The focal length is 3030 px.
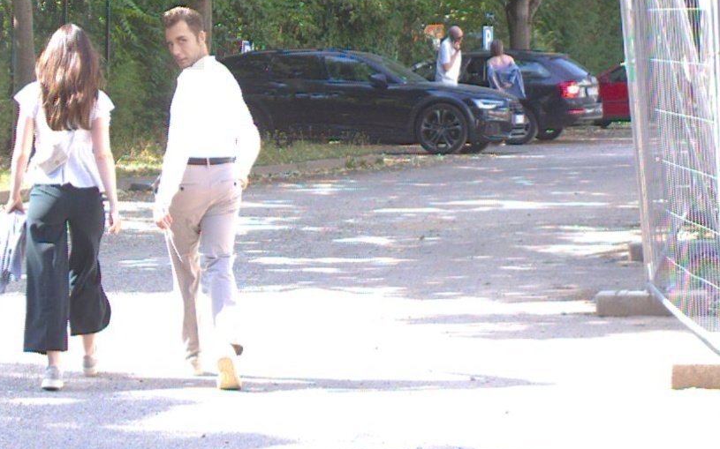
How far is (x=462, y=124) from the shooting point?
139 feet

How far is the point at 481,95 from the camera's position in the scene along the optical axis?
4224 centimetres

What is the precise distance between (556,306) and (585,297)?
1.95ft

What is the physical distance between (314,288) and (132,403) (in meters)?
6.03

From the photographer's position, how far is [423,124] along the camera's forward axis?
4249cm

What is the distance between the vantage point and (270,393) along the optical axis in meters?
13.8

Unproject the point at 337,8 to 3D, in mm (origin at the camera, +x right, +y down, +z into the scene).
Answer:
(-364, -3553, 50086)

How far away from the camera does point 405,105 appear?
139ft

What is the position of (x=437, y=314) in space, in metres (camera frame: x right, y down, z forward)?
(0.45, 0.52, 17.57)

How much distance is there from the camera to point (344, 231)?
929 inches

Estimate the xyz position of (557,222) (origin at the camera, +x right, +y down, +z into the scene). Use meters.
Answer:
(1.59, -0.01, 24.47)

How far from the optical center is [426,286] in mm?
19401

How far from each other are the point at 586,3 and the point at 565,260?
4426 cm

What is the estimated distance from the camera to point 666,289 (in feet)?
62.2

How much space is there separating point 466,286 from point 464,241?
3530mm

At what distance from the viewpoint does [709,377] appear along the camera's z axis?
13.8 meters
